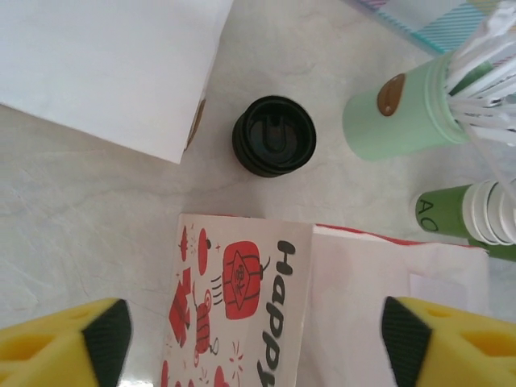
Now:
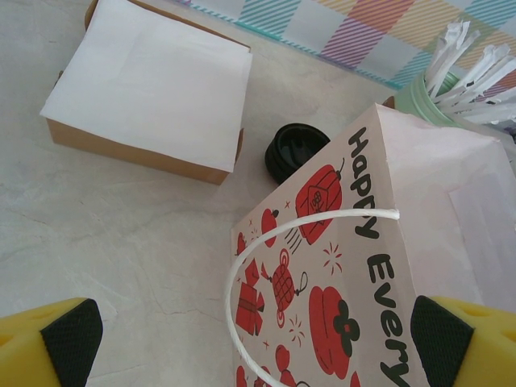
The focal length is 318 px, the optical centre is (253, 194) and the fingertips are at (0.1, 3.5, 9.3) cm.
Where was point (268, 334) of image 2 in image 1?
[187, 356]
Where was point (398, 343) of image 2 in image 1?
out of view
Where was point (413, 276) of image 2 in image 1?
out of view
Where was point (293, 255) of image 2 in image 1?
[214, 308]
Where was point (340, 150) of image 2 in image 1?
[269, 243]
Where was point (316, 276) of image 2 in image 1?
[223, 358]
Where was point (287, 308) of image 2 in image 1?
[202, 354]
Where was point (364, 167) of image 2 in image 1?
[281, 301]
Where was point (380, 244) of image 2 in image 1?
out of view
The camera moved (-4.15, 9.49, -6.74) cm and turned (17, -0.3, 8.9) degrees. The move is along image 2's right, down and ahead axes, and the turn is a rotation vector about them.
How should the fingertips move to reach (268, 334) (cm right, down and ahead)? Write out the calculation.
Match in image 1: (187, 356)
Lens distortion: small
Without the rotation = (187, 356) rotated by (-17, 0.3, -8.9) degrees = (214, 512)
Parallax in y = 512 - 334 = 178 px
Pixels from centre = 512 - 194 = 318 px
Depth = (focal length * move down - pixels from centre * move ahead) / parallax = (318 * 9.49 - 318 * (-6.74)) / 178 = (3017.82 - (-2143.32)) / 178 = 5161.14 / 178 = 29.0 cm
Right of the camera = (x - centre x) * depth / focal length = (268 - 253) * 29.0 / 318 = 1.4 cm
Down from the camera = (y - centre y) * depth / focal length = (334 - 194) * 29.0 / 318 = 12.8 cm
Offset = (right, down, depth) - fingertips = (1.4, 12.8, 29.0) - (0.1, 3.5, 9.3) = (1.3, 9.3, 19.7) cm
If I closed now, would that point be between the fingertips? no
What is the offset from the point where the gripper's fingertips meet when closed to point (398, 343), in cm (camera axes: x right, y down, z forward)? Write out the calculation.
Match in image 1: out of view, so can't triangulate
Depth by eye ≈ 14.9 cm
Right of the camera ≈ 6.9 cm
Down from the camera ≈ 7.1 cm
Offset = (right, down, depth) - fingertips = (6.9, 7.1, 14.9) - (0.1, 3.5, 9.3) = (6.8, 3.6, 5.6) cm
If I closed now, would that point be between the fingertips? no
